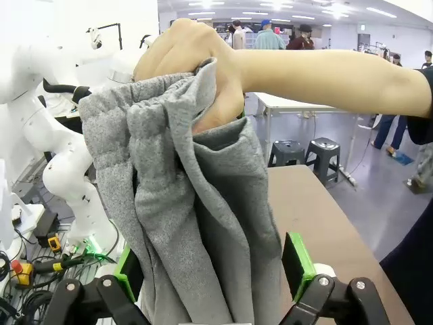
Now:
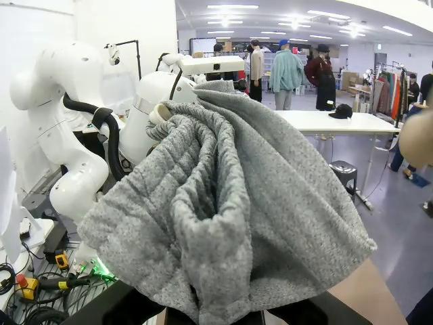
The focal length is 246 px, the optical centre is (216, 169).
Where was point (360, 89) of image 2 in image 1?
hidden
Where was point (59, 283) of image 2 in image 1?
[54, 265]
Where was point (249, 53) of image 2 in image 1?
[231, 33]
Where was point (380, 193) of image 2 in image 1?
[363, 170]
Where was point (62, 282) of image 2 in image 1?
[56, 263]
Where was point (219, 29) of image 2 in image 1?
[200, 10]
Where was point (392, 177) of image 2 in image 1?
[375, 154]
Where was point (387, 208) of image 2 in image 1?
[370, 184]
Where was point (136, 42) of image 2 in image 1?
[118, 25]
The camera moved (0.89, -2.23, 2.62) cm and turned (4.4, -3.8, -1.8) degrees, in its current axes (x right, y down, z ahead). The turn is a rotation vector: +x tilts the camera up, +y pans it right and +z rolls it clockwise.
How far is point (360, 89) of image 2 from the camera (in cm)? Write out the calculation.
In image 1: hidden, so can't triangulate
Estimated depth ≈ 450.3 cm
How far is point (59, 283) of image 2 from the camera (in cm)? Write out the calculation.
In image 1: (54, 265)
Lens distortion: too large to triangulate
Estimated depth ≈ 62.4 cm
